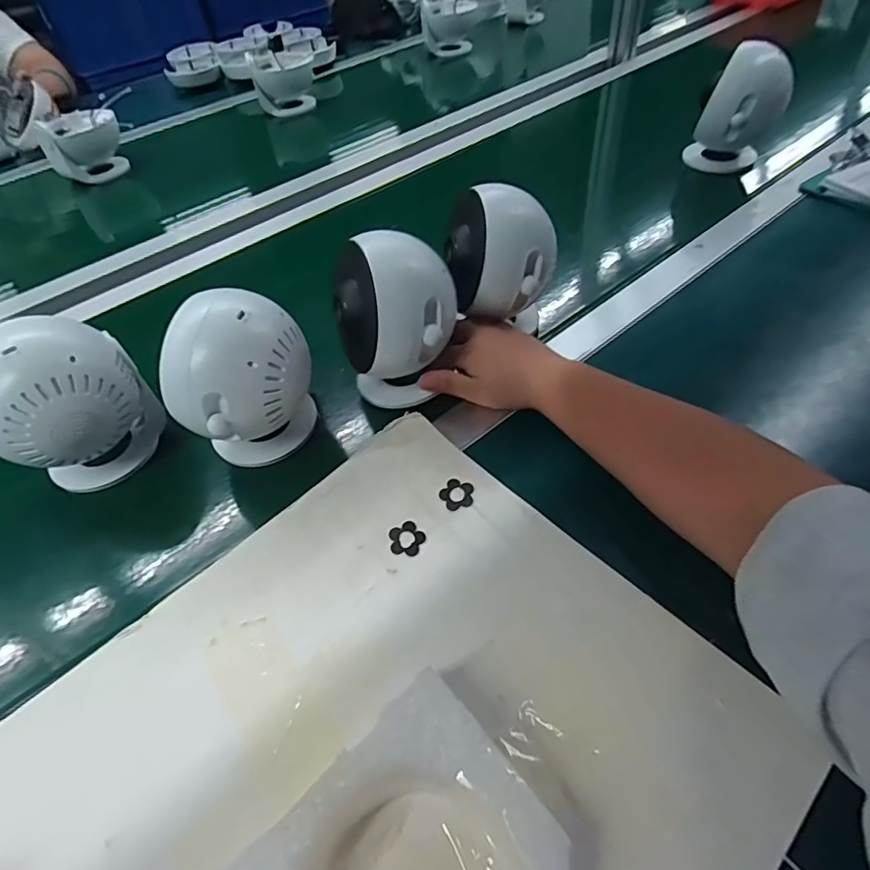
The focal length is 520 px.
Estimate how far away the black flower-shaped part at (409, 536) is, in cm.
37.9
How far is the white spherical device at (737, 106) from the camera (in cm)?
67.2
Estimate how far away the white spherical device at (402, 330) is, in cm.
43.0
